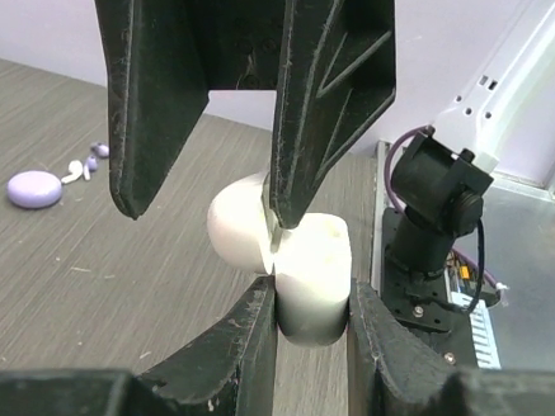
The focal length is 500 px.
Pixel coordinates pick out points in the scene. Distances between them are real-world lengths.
### How far does the point at [483, 247] sit from the point at [40, 179]?
45.3 cm.

### Determine whether the point at [40, 179] or the point at [337, 397] is closer to the camera.
The point at [337, 397].

### What's the camera depth reading for the point at [38, 234]?
48.7 cm.

### Can you tell how far the point at [268, 298] is from the camera?
12.5 cm.

### Which of the two, the point at [523, 214] or the point at [483, 247], is further from the camera?
The point at [523, 214].

### Quick one: depth of the point at [241, 353]?
8.9 cm.

